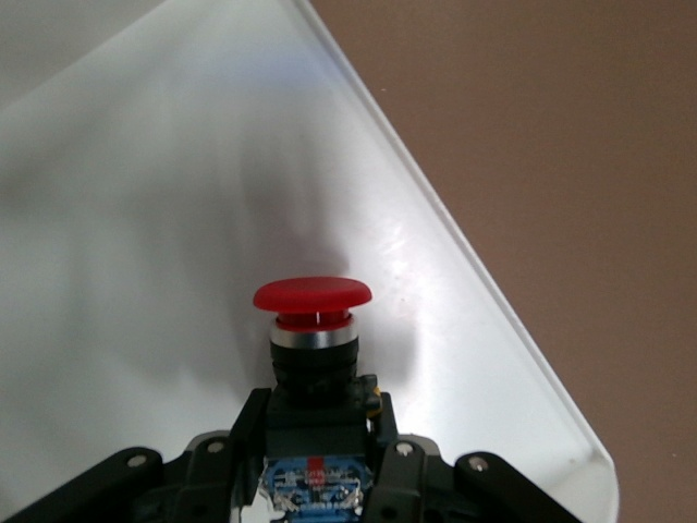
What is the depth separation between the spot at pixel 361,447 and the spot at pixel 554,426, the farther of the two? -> Looks like 45 millimeters.
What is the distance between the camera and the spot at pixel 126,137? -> Estimated at 160 millimeters.
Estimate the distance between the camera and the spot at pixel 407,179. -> Close to 166 millimeters.
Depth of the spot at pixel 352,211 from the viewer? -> The depth is 166 millimeters.
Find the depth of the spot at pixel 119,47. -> Its depth is about 156 millimeters.
